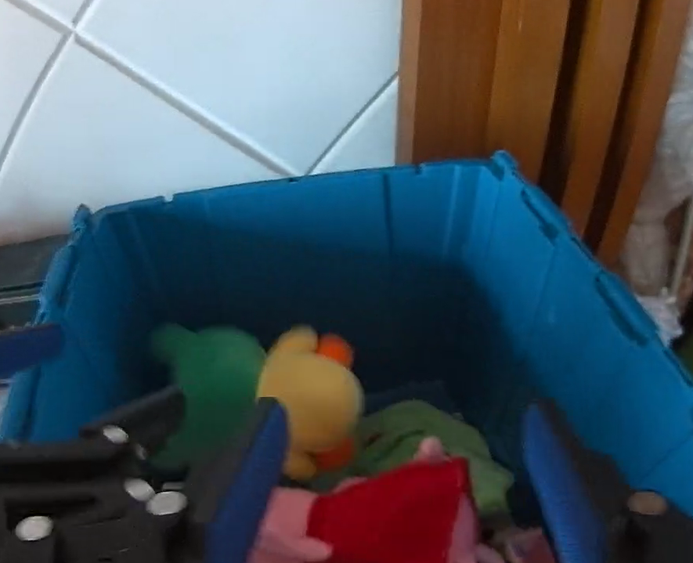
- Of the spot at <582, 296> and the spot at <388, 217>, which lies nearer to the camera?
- the spot at <582, 296>
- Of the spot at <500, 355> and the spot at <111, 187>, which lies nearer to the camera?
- the spot at <500, 355>
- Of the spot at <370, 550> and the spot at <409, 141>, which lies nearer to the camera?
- the spot at <370, 550>
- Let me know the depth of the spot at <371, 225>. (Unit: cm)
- 44.8 centimeters
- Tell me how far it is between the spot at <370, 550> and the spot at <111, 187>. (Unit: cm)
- 57.5 centimeters
